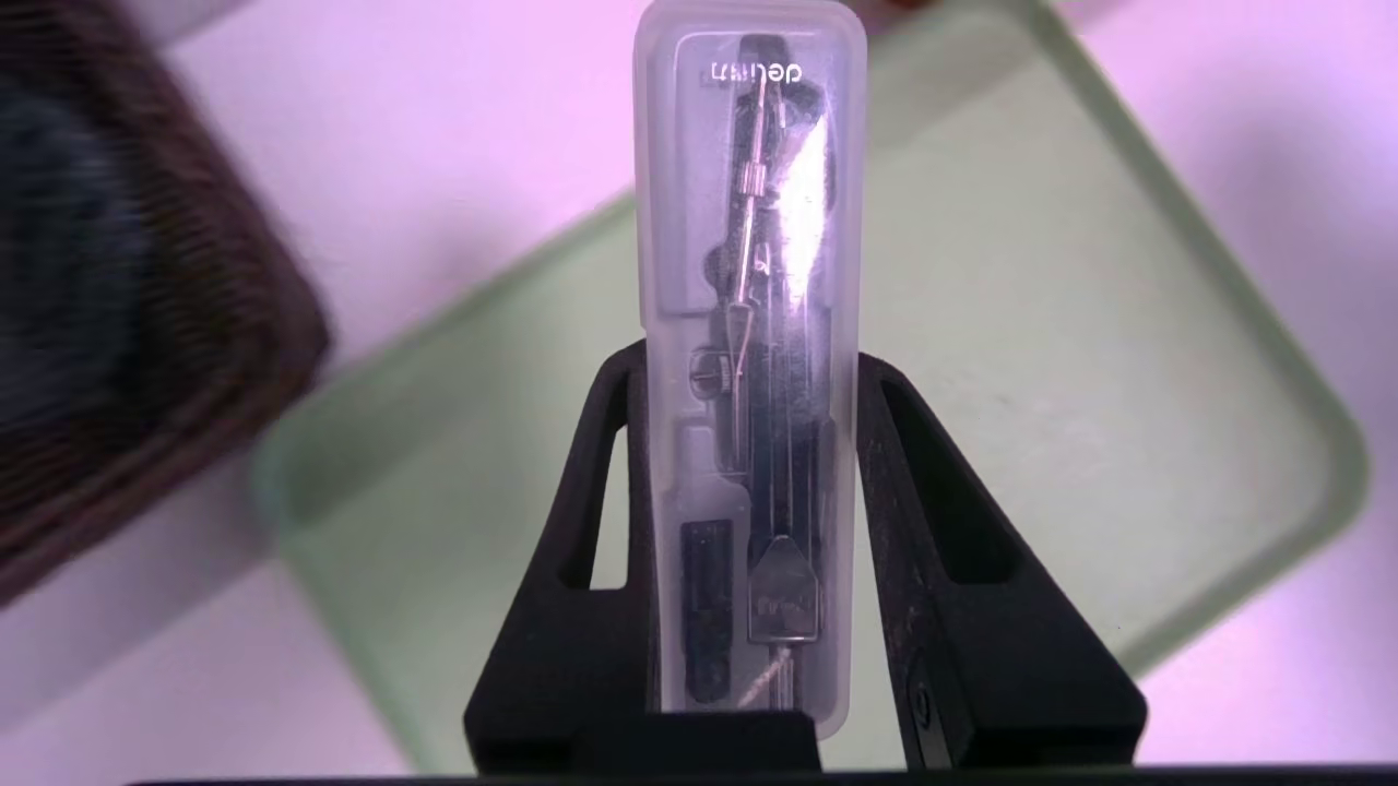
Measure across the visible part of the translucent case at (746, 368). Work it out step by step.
True size ~ 3.5 cm
Opposite edges: (649, 368), (855, 368)
Size in the image = 855 - 649 = 206 px
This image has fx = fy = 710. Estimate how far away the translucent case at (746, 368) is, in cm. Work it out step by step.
Depth = focal length * true size / size in the image = 710 * 3.5 / 206 = 12.1 cm
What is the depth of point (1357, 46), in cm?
30.6
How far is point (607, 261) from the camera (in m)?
0.291
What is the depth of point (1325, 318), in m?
0.293
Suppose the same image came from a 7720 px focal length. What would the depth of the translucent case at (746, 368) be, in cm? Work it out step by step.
Depth = focal length * true size / size in the image = 7720 * 3.5 / 206 = 131.2 cm
